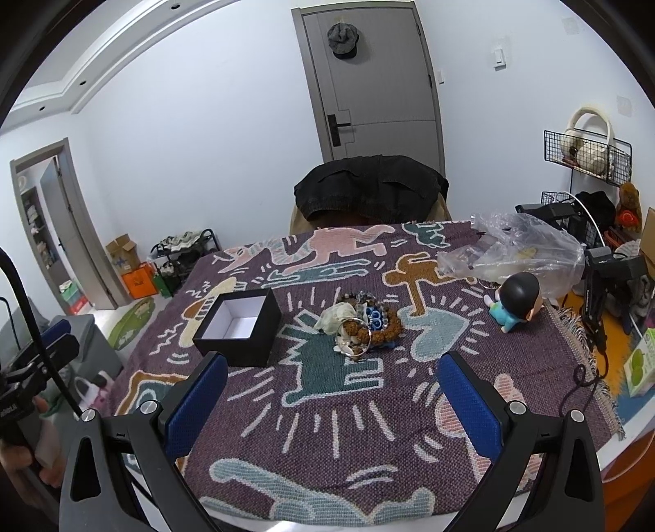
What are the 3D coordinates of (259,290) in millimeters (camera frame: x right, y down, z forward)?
(-118, 15, 404)

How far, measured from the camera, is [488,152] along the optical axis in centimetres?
97.3

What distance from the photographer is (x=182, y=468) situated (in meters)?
0.205

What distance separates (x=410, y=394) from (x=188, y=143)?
6.980 feet

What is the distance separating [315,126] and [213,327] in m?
1.612

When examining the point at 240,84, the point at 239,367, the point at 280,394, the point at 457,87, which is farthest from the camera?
the point at 240,84

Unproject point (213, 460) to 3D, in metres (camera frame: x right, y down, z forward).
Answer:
(-0.141, 0.212, 0.220)

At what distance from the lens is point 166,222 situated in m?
1.899

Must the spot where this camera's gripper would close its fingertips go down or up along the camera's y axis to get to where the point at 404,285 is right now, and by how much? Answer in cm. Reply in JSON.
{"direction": "up", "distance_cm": 2.9}

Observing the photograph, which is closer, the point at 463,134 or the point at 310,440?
the point at 310,440

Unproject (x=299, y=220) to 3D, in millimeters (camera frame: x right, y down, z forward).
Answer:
(-105, -201, 808)

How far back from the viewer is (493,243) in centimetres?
39.9

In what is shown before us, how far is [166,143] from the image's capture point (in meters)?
1.497

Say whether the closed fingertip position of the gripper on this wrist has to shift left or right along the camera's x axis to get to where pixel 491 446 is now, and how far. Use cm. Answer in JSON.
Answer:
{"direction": "right", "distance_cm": 5.0}

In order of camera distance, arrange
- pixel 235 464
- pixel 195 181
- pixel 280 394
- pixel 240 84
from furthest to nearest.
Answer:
pixel 195 181
pixel 240 84
pixel 280 394
pixel 235 464

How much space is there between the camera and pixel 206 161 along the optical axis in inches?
63.90

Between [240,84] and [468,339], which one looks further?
[240,84]

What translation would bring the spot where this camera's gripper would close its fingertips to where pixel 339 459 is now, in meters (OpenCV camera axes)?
(0.007, 0.146, 0.083)

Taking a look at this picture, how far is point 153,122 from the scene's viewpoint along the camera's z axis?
1.377 meters

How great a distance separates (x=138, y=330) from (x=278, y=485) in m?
2.266

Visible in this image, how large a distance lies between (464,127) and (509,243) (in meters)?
1.216

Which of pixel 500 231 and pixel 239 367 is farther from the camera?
pixel 500 231

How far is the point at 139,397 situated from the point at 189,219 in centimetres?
197.7

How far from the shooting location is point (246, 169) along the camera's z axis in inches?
66.26

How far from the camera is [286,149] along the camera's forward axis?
161.0cm

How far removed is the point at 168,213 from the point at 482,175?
2.388m

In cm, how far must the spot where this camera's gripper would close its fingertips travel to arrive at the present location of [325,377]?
20.0
